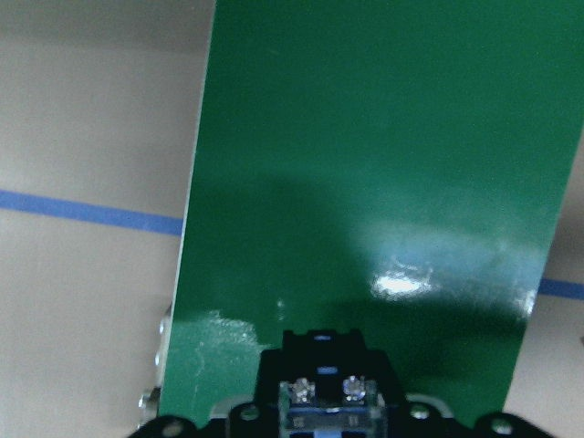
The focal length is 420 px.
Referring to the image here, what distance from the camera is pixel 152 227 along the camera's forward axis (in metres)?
0.238

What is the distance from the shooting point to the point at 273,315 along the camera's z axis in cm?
17.3

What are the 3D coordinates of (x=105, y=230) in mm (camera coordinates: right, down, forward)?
(-107, 7, 237)

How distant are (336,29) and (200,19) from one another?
0.098 metres

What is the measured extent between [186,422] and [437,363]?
4.58 inches

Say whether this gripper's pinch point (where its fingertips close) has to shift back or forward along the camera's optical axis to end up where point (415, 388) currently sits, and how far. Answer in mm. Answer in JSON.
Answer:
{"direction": "forward", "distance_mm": 23}

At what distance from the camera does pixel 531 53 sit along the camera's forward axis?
6.28 inches

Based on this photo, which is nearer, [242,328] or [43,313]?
[242,328]

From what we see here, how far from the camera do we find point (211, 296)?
17.0cm

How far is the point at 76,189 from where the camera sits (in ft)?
0.763

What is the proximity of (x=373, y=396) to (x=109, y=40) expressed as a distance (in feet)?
0.692

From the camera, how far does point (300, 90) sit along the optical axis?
0.516ft

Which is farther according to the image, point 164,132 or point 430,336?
point 164,132

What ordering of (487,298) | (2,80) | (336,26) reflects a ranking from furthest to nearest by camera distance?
(2,80)
(487,298)
(336,26)

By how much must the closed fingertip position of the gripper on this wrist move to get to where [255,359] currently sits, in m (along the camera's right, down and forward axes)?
(-0.029, 0.000, 0.016)

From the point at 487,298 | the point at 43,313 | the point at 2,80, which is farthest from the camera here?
the point at 43,313

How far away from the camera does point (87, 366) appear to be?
0.252 metres

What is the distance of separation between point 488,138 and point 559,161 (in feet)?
0.103

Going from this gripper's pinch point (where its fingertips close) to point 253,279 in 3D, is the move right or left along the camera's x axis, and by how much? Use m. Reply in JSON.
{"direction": "left", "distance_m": 0.029}

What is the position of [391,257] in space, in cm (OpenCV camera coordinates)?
(3.9, 1.6, 17.2)

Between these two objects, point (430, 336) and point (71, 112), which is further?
point (71, 112)

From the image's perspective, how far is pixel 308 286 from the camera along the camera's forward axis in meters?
0.172

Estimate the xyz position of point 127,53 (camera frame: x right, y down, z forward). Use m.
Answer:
(-0.088, -0.087, 0.221)

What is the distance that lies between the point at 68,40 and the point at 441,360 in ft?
0.787

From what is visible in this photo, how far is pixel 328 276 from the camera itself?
17.1cm

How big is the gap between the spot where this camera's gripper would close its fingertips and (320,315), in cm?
2.3
